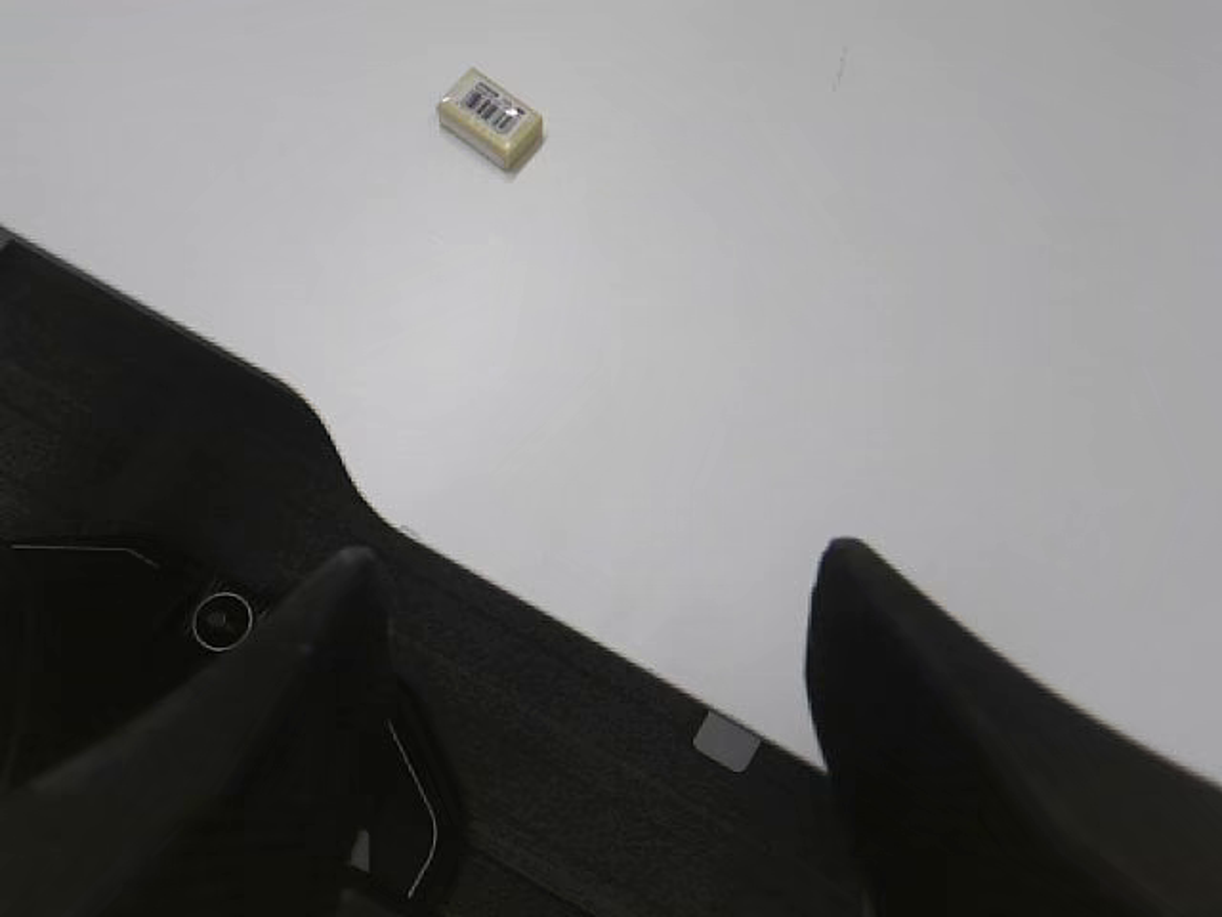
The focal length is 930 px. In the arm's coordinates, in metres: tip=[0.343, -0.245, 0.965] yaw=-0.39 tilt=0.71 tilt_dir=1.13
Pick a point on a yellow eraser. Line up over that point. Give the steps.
Yellow eraser: at (478, 109)
Spot straight below the gripper: (556, 686)
Offset right in the image ≈ -0.034 m
Offset up in the image ≈ 0.187 m
Image right, in the arm's axes = (cos(yaw), sin(yaw)) = (cos(-0.39), sin(-0.39)) = (0.925, -0.380)
Image up, in the arm's axes = (-sin(yaw), cos(yaw)) = (0.380, 0.925)
Move = offset right * image right + offset up * image up = -0.034 * (0.925, -0.380) + 0.187 * (0.380, 0.925) = (0.040, 0.186) m
Goal = tip + move = (0.343, -0.245) + (0.040, 0.186) = (0.383, -0.059) m
Length of the move = sqrt(0.040^2 + 0.186^2) = 0.190 m
Lined up to begin with (within 0.02 m)? 0.190 >= 0.02, so no
